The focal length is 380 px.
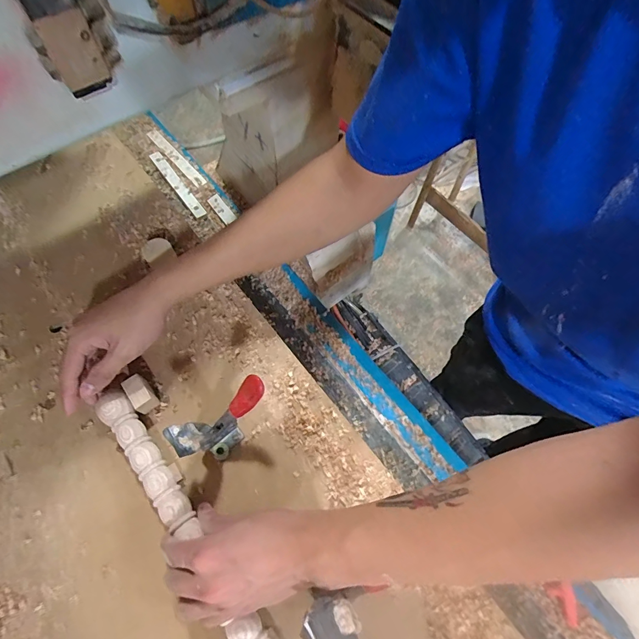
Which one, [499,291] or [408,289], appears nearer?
[499,291]

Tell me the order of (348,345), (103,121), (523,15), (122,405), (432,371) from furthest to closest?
1. (432,371)
2. (348,345)
3. (122,405)
4. (103,121)
5. (523,15)

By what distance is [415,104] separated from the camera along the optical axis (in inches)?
11.64

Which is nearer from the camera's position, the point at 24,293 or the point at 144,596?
the point at 144,596

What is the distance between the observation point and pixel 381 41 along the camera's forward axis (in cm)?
39.7

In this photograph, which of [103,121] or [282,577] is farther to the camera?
[103,121]

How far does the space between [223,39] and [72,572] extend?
0.547 meters

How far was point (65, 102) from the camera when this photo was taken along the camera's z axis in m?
0.339

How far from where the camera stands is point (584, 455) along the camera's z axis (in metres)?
0.218

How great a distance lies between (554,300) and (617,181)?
136mm

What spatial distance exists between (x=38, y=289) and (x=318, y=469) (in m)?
0.450

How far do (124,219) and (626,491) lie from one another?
0.632 meters

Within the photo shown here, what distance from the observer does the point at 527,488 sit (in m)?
0.225

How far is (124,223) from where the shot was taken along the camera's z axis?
1.851 ft

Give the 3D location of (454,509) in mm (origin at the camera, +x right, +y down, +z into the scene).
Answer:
(88, 124, 247)

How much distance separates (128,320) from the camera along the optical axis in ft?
1.297

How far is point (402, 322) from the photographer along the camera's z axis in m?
1.557

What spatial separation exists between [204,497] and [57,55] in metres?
0.423

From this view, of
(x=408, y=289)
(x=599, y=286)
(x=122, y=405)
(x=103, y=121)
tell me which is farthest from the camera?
(x=408, y=289)

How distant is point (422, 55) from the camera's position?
268 millimetres

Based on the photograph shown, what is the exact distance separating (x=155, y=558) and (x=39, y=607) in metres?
0.110

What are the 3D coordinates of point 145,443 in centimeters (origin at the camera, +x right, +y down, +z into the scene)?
(-18.5, 13.3, 40.4)

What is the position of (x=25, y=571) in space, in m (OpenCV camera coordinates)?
(-0.293, 0.251, 0.378)
